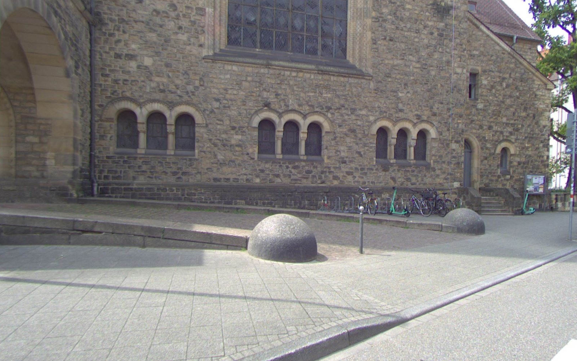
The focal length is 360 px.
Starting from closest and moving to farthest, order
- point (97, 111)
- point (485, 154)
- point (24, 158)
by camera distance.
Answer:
1. point (24, 158)
2. point (97, 111)
3. point (485, 154)

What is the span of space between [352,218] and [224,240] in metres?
5.87

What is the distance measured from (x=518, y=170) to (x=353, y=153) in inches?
398

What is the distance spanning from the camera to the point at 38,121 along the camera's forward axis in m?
11.5

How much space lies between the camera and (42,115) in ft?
37.9

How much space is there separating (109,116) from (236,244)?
9.36 metres

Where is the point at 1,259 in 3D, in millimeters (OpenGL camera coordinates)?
(-4290, -1143, -5601)

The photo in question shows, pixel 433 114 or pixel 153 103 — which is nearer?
pixel 153 103

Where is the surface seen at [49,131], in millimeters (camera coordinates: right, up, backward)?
(-7387, 1446, -11593)

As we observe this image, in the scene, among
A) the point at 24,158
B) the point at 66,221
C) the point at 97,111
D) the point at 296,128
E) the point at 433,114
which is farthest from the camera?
the point at 433,114

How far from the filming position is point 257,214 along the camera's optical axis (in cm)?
1196

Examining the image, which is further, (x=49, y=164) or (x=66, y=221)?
(x=49, y=164)

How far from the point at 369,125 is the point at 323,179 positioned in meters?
3.12

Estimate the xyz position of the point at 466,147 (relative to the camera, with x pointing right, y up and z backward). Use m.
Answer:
(9.34, 1.65, -18.46)

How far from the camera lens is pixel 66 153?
1169 cm

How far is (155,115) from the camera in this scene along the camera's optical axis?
1428 cm

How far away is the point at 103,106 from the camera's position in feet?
44.1

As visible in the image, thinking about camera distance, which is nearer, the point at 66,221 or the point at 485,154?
the point at 66,221

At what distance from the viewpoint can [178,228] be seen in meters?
6.84

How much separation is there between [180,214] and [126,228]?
12.8 ft

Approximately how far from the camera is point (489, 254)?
24.0ft

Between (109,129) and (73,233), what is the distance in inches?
304

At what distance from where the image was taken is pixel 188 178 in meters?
14.1
